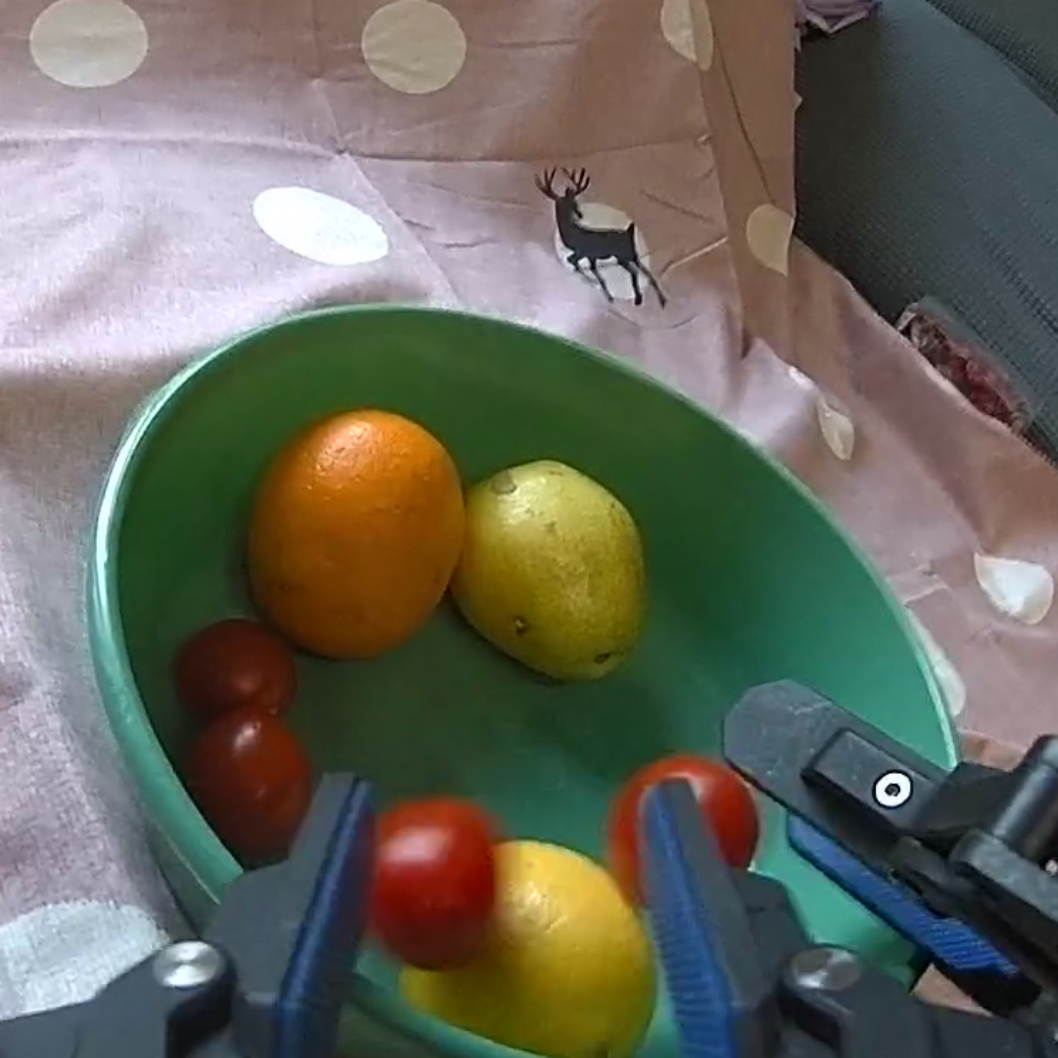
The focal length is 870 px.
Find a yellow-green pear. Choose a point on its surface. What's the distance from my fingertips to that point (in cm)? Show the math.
Where the fingertips would meet: at (517, 811), depth ≈ 13.1 cm
Yellow-green pear: at (551, 568), depth ≈ 23.2 cm
Ahead = object depth - fingertip depth = 23.2 - 13.1 = 10.1 cm
Right of the fingertips ≈ 0.9 cm
Down from the fingertips ≈ -3.9 cm
Straight-line distance = √(ahead² + right² + down²) = √(10.1² + 0.9² + (-3.9)²) = 10.9 cm
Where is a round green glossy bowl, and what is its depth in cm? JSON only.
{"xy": [801, 560], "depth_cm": 24.8}
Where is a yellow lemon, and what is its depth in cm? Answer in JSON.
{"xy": [542, 956], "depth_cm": 14.4}
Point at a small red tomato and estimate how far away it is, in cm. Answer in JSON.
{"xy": [428, 880], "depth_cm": 13.6}
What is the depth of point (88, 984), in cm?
12.7
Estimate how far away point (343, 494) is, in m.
0.20
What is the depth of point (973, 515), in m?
0.55
